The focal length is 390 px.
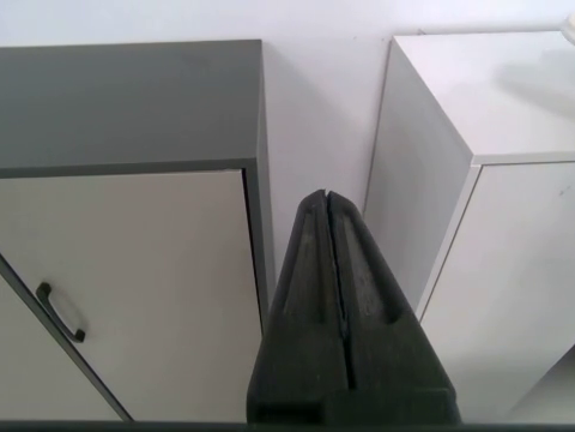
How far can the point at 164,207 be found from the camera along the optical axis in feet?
1.081

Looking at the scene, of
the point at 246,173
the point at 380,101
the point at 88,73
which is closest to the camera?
the point at 246,173

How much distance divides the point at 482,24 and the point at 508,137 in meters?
0.257

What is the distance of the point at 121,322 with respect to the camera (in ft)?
1.451

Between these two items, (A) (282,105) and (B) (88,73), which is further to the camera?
(A) (282,105)

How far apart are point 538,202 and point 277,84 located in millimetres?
350

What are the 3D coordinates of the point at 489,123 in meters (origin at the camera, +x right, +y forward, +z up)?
(0.175, 0.337, 0.080)

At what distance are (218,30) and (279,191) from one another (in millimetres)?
267

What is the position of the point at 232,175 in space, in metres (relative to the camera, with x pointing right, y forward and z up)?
(-0.043, 0.311, 0.031)

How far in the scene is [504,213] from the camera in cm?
35.0

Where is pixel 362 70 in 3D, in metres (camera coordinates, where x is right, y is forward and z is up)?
(0.101, 0.529, 0.196)

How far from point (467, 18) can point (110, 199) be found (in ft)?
1.546

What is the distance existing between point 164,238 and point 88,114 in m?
0.131

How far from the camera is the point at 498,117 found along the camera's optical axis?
34.4 centimetres

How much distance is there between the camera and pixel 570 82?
37.9cm

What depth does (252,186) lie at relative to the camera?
320mm

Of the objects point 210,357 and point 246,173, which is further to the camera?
point 210,357

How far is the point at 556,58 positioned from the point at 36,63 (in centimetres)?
57.6

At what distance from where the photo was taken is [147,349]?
487mm

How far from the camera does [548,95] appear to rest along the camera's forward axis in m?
0.360

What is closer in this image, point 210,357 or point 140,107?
point 140,107

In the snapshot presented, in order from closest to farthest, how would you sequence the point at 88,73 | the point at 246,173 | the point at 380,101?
the point at 246,173
the point at 88,73
the point at 380,101

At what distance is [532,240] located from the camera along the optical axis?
379 millimetres
